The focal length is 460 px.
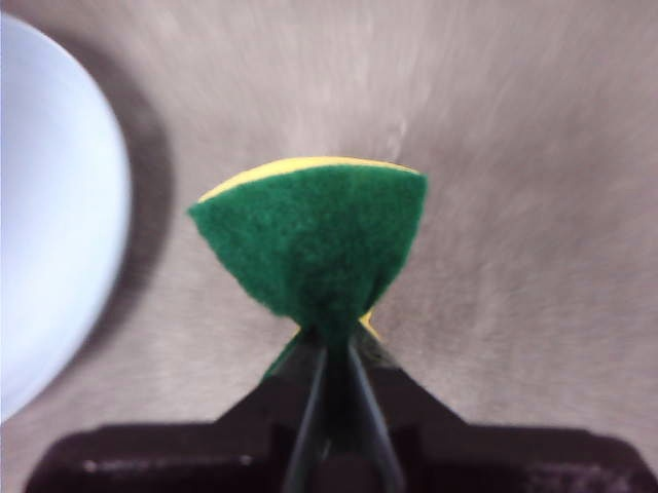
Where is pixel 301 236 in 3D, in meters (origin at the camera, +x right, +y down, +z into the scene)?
(-0.010, -0.002, 0.126)

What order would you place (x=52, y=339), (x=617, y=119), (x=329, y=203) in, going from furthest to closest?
(x=617, y=119) > (x=52, y=339) > (x=329, y=203)

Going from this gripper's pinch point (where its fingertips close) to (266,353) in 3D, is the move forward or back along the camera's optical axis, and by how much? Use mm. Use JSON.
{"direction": "forward", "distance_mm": 68}

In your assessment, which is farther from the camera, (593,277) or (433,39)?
(433,39)

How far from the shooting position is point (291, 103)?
22.2 cm

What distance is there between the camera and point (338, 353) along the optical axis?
116mm

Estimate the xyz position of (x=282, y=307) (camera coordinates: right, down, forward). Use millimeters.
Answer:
(-15, 17, 128)

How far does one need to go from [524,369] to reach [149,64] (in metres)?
0.224

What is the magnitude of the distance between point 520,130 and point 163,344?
0.188m

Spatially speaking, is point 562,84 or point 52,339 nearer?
point 52,339

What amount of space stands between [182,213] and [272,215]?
0.102 m

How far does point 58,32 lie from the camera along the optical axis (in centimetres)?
23.2

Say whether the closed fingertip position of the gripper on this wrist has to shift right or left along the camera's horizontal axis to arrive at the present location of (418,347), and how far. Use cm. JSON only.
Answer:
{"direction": "right", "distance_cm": 3.5}

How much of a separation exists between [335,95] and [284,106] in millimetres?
25

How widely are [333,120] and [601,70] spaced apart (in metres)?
0.129

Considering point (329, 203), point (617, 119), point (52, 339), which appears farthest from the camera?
point (617, 119)

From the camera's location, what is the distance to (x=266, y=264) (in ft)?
0.417

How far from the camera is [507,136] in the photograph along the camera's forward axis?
0.706 feet

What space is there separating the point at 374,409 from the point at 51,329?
17.0cm

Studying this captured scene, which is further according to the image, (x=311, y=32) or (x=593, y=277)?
(x=311, y=32)

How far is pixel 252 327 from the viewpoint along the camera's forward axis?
204 mm

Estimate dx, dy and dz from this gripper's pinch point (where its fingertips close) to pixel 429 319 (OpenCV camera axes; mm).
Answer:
(40, 7, 68)

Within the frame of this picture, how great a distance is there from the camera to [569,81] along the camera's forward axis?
0.220m

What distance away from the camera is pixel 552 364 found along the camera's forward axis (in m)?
0.197

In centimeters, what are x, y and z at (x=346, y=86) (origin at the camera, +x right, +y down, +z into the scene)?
(0.5, -7.6, 22.2)

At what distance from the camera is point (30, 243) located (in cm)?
20.7

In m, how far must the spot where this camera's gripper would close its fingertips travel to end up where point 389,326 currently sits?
0.073
